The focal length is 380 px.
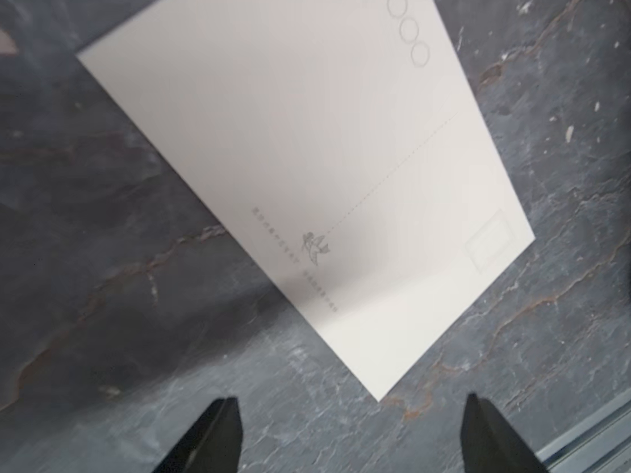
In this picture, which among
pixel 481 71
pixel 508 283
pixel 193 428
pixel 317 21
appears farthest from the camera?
pixel 508 283

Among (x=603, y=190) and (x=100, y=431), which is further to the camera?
(x=603, y=190)

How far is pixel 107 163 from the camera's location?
3.84 inches

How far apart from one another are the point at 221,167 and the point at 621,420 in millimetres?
279

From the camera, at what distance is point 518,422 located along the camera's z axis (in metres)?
0.19

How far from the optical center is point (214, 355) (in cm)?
12.2

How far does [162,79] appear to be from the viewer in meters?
0.10

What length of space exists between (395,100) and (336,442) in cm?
11.8

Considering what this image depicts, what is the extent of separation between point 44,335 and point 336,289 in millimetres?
80

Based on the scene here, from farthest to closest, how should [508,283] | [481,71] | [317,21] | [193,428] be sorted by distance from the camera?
[508,283] > [481,71] > [317,21] > [193,428]

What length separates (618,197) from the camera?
0.17 metres

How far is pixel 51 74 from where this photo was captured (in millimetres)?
89

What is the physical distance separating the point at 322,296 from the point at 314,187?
0.04m

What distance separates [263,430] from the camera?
0.443ft

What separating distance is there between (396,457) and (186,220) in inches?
4.97

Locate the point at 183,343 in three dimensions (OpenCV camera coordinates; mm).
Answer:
(-38, 29, 117)

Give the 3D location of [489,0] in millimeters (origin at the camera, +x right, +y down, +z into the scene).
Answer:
(60, -76, 121)

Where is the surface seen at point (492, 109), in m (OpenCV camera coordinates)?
(0.066, -0.044, 0.134)

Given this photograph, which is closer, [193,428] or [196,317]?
[193,428]

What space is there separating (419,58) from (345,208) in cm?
5.2

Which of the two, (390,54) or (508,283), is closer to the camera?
(390,54)

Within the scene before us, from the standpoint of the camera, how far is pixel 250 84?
10.3 cm

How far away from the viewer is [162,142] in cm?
10.0
